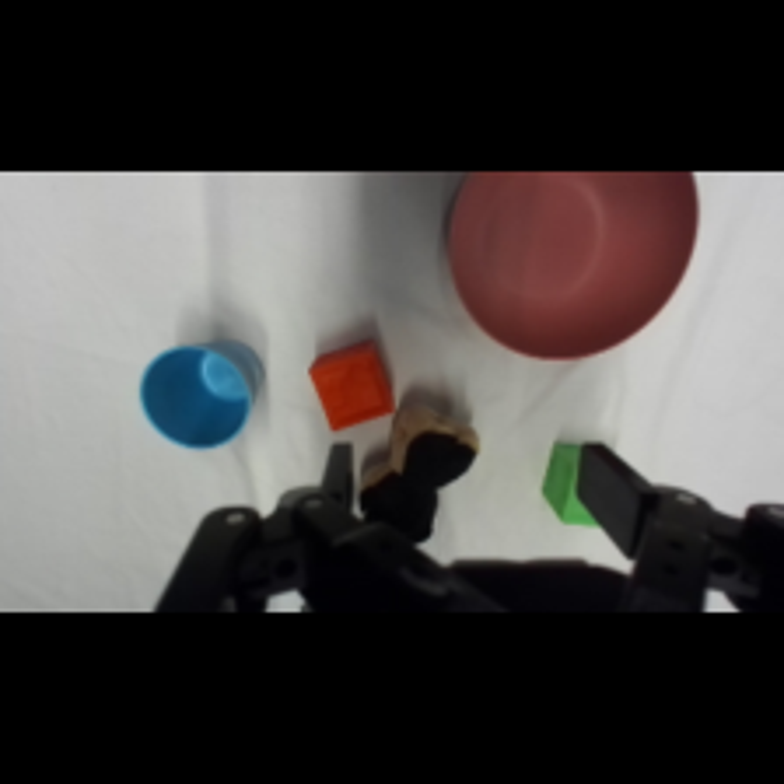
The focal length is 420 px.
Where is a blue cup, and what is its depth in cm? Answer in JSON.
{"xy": [197, 393], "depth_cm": 37.0}
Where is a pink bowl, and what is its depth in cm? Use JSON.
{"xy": [572, 260], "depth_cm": 36.0}
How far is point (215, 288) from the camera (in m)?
0.36
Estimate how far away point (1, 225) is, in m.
0.34
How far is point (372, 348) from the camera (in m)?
0.34
